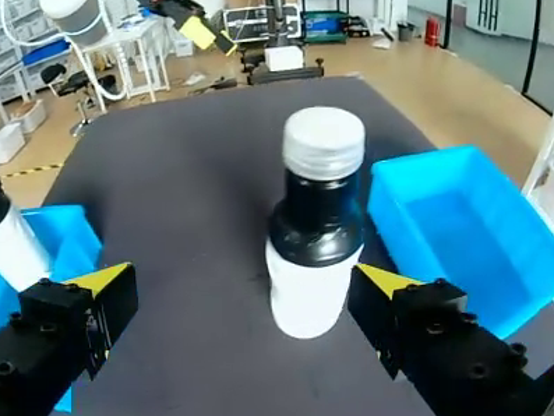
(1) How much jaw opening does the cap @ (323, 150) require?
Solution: Maybe 38 mm.
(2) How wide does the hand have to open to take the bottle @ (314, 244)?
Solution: That'd be about 55 mm.
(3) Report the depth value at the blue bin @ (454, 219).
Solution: The camera is 311 mm from the blue bin @ (454, 219).
